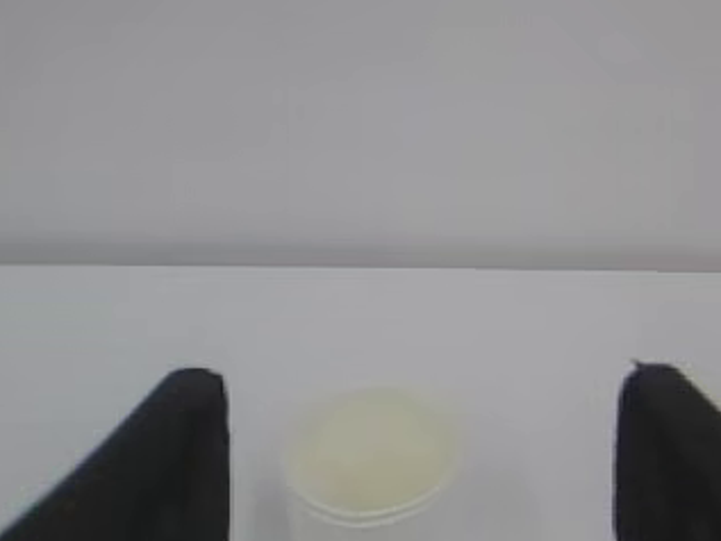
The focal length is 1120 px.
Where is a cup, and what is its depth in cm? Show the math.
Pixel: (369, 464)
Endpoints: (289, 513), (437, 513)
Size in the image = 437 − 289 = 148 px
True size ≈ 5.8 cm
Distance from the camera = focal length × true size / size in the image = 1120 × 5.8 / 148 = 43.9 cm
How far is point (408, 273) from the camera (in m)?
0.692
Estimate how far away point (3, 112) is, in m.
0.645
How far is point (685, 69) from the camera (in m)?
0.656
